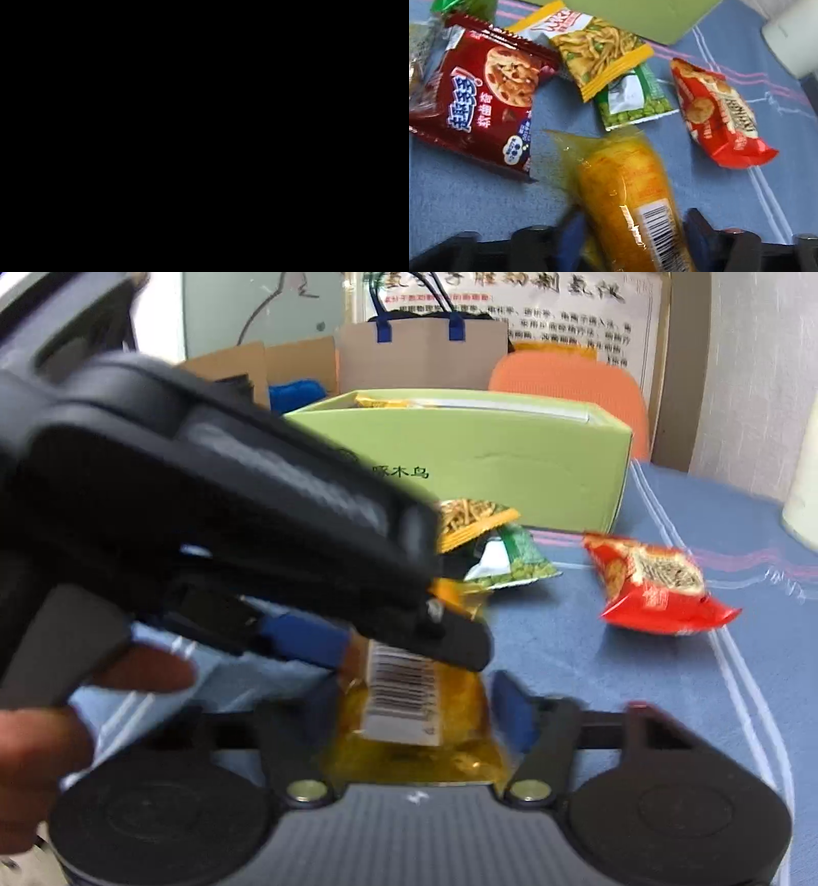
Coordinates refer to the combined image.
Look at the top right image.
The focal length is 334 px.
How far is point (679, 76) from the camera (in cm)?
26.8
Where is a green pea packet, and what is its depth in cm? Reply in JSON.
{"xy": [632, 99], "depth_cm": 20.9}
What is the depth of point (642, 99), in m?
0.215
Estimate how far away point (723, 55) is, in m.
0.402
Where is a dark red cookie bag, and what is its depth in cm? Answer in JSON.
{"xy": [485, 99], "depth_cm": 14.0}
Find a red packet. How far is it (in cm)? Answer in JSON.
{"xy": [722, 117], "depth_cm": 24.6}
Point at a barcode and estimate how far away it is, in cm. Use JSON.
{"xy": [666, 244], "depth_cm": 13.6}
